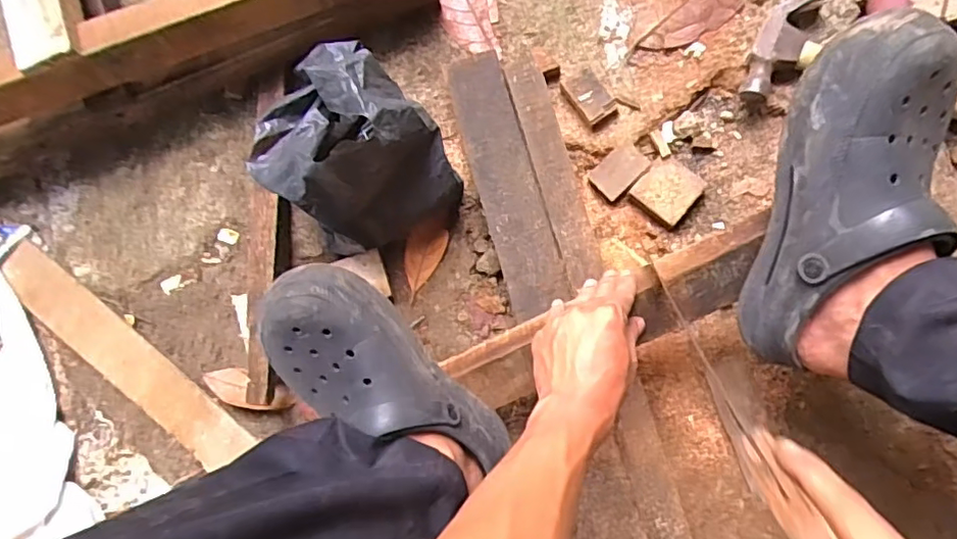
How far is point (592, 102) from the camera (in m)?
0.645
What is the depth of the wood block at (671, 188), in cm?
64.9
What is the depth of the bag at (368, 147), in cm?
60.5
